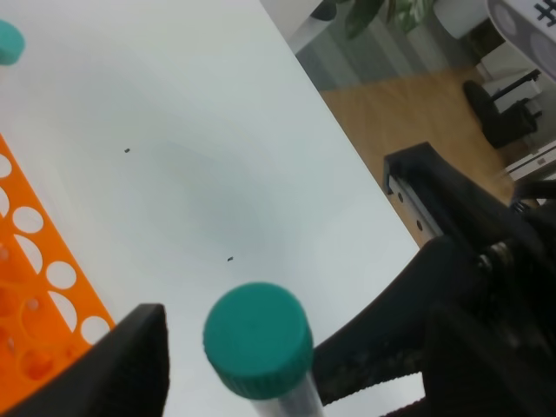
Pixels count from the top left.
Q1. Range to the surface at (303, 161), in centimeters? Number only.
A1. 58.6

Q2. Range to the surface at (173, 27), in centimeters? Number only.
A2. 53.5

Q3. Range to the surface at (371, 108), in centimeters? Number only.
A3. 266.8

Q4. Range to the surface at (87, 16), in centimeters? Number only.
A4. 45.8

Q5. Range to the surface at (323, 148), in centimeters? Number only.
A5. 62.8

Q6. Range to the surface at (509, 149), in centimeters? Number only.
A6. 393.5

